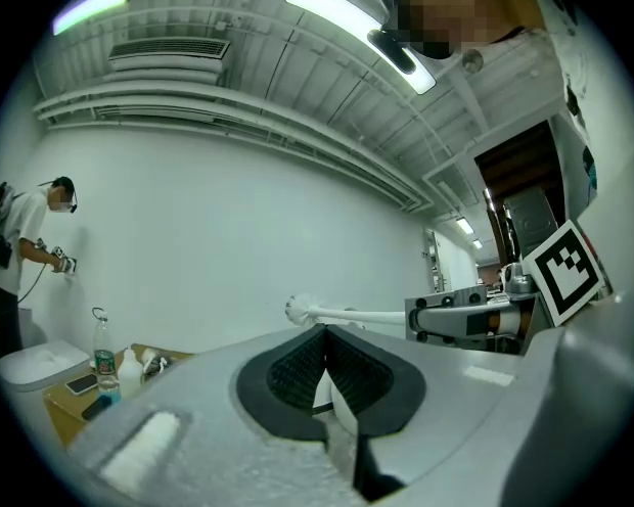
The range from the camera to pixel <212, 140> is 44.8in.
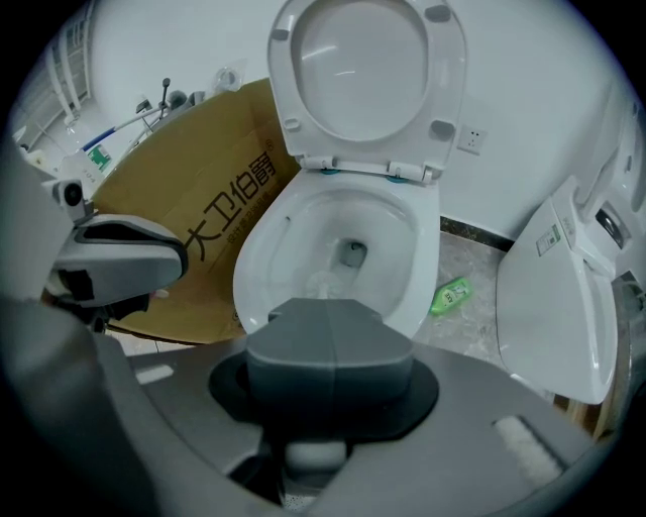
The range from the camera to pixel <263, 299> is 10.6in.
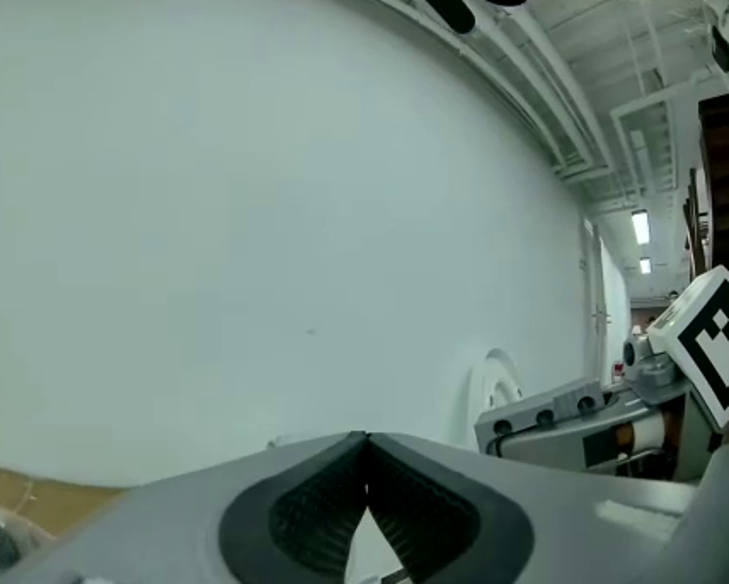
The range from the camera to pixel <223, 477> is 2.5in.
